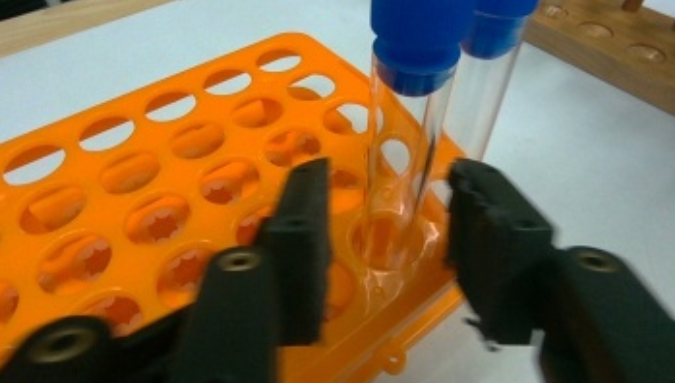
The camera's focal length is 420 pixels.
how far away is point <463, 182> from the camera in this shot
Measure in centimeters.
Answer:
approx. 8.6 centimetres
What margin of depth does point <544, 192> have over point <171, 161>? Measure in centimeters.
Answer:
approx. 4.9 centimetres
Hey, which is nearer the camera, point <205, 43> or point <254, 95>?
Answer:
point <254, 95>
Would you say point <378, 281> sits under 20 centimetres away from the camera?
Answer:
yep
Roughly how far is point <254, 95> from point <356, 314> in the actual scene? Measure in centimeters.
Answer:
approx. 8.9 centimetres
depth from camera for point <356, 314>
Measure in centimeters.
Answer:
approx. 9.9 centimetres
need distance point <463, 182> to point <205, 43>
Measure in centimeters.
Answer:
approx. 22.6 centimetres
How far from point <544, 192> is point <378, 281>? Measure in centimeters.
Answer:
approx. 11.3 centimetres
